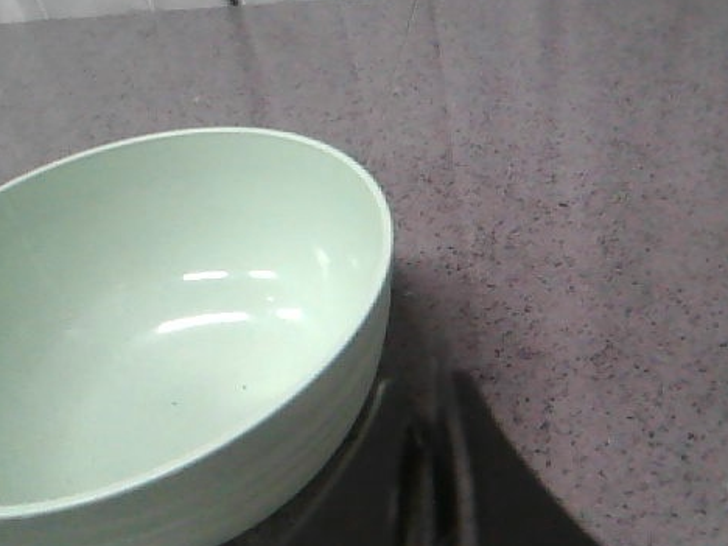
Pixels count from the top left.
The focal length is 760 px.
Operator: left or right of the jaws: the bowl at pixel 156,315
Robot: left
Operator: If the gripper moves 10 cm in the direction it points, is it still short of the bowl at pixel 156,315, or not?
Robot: yes
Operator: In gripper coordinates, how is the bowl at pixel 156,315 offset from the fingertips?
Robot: left 12.9 cm, down 9.8 cm and forward 23.1 cm
